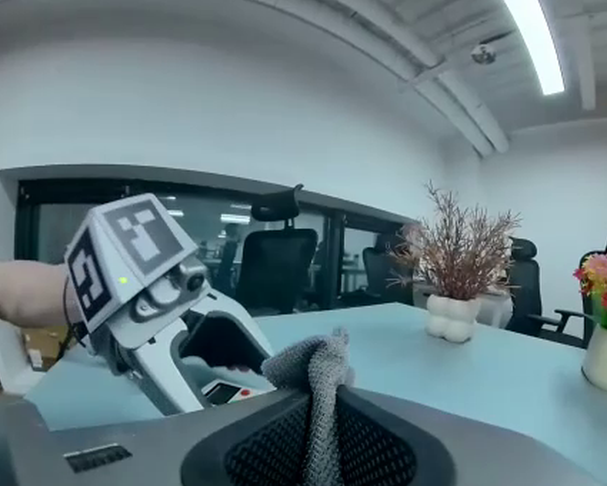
Q1. In terms of distance to the camera, which is greater: the point at 259,298 or the grey cloth near 316,440?
A1. The point at 259,298.

Q2. Which object, the point at 520,206 or the point at 467,140, has more distance to the camera?
A2. The point at 467,140.

Q3. What is the Euclidean distance between the grey cloth near 316,440 and the point at 274,167?
A3. 6.1 feet.

Q4. Can you tell how far the point at 274,167 is from the camera?
A4. 5.8 feet.

Q5. Tell me the distance between the camera and the point at 409,183.
A5. 8.3 feet.

Q6. Which of the two, the point at 372,119 or the point at 466,305, is further from the camera?
A6. The point at 372,119.

